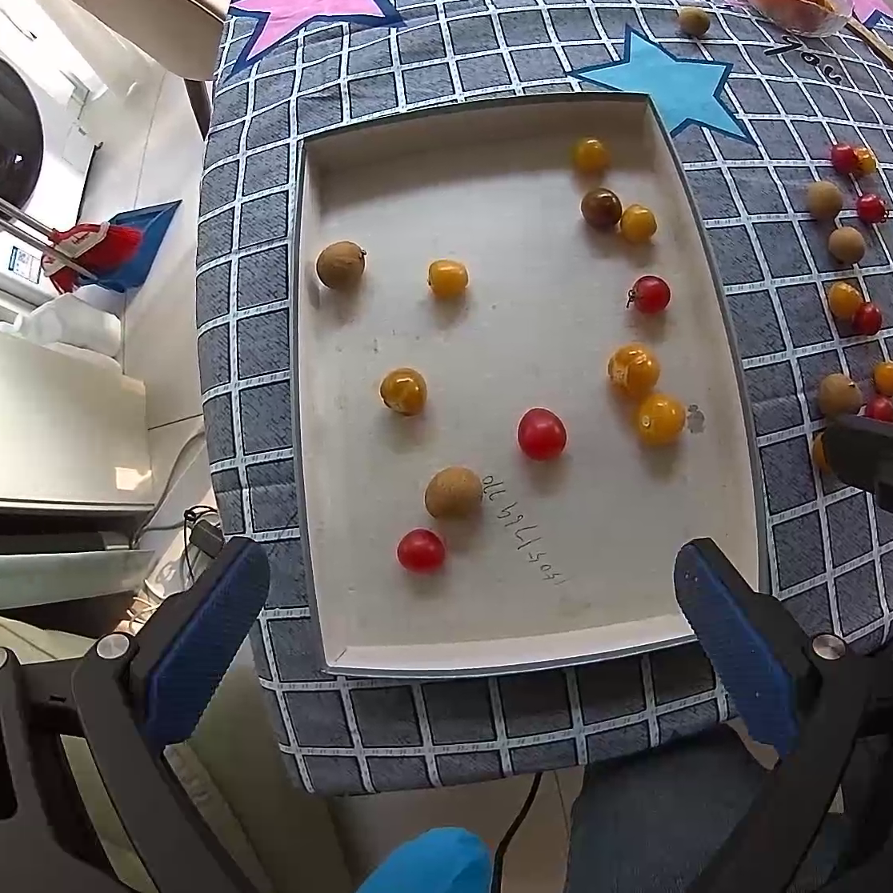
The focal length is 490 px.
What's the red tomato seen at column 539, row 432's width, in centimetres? approximately 2.2cm
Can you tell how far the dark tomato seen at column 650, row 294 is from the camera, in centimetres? approximately 22.9cm
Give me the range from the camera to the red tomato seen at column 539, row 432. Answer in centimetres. approximately 21.7cm
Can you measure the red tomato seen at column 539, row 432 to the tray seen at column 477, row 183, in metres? approximately 0.149m
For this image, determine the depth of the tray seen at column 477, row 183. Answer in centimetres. approximately 26.5cm
